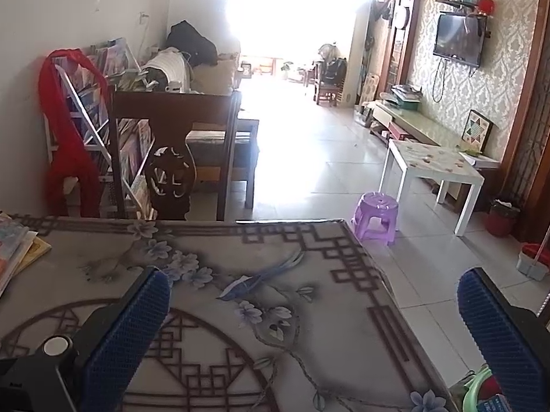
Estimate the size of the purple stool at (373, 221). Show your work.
Physical size ~ 28.1 cm
Edges: (372, 238), (377, 192)
Size in pixels = sqrt((377 - 372)**2 + (238 - 192)**2) = 46 px
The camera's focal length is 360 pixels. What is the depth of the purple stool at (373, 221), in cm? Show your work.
Depth = focal length * physical size / size in pixels = 360 * 28.1 / 46 = 219.9 cm
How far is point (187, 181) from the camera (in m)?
1.052
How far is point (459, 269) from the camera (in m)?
1.918
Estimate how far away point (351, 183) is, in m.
2.818
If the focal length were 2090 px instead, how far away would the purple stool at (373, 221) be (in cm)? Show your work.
Depth = focal length * physical size / size in pixels = 2090 * 28.1 / 46 = 1276.7 cm
